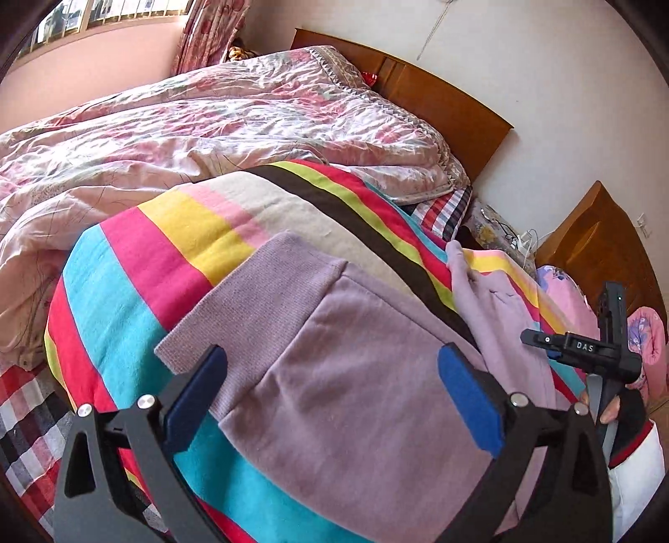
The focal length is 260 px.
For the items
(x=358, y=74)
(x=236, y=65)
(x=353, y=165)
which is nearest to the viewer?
(x=353, y=165)

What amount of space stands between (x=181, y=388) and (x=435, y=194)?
3.541ft

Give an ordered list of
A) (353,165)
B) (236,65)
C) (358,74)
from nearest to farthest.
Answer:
(353,165)
(236,65)
(358,74)

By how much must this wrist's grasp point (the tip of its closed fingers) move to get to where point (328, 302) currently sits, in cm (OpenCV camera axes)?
(-0.3, -1.5, 4.6)

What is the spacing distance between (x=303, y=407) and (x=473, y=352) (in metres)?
0.171

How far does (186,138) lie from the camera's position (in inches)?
15.56

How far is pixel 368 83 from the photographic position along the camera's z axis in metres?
1.214

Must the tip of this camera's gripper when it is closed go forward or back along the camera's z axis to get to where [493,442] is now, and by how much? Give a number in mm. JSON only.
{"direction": "back", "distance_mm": 74}

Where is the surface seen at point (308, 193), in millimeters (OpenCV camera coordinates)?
(-27, -88, 270)

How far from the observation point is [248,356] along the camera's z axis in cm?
14.4

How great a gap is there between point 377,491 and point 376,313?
0.420 ft

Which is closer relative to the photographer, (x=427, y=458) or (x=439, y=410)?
(x=427, y=458)

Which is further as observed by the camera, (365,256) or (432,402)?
(365,256)

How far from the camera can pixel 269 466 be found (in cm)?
11.6

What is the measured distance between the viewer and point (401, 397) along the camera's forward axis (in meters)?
0.158

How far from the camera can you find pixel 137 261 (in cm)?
15.3

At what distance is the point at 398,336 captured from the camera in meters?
0.182

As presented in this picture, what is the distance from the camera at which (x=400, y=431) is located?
5.65 inches

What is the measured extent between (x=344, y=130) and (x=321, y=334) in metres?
1.041

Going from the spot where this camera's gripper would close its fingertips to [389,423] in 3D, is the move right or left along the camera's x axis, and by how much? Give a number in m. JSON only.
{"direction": "right", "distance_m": 0.037}

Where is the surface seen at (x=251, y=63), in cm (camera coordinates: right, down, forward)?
(-43.0, -111.3, 95.8)

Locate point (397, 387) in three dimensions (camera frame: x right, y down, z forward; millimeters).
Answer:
(44, 78, 161)

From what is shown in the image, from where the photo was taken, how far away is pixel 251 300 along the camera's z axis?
0.163m

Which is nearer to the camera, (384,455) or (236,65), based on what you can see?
(384,455)

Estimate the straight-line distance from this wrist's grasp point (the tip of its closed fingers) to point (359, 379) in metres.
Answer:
0.044

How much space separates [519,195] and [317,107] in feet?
4.107

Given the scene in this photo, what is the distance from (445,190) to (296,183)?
992mm
